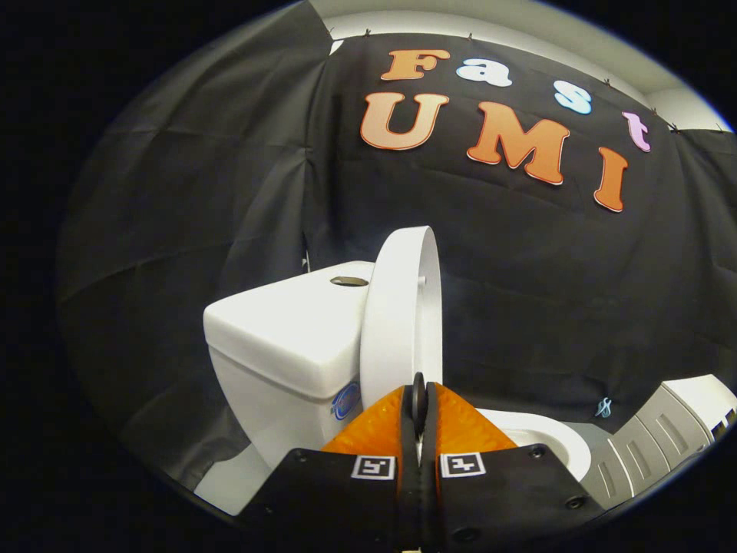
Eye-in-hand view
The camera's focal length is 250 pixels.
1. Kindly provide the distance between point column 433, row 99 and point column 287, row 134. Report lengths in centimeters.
Estimated: 62.7cm.
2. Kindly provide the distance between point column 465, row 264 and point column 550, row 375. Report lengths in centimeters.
Estimated: 79.8cm.
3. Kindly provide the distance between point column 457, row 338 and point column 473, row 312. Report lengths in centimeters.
Estimated: 16.1cm.
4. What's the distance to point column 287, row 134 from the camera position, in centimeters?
The depth is 80.9cm.
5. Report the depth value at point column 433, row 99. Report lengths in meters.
About 0.756m.
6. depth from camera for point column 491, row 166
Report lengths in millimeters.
Somewhere near 774mm.
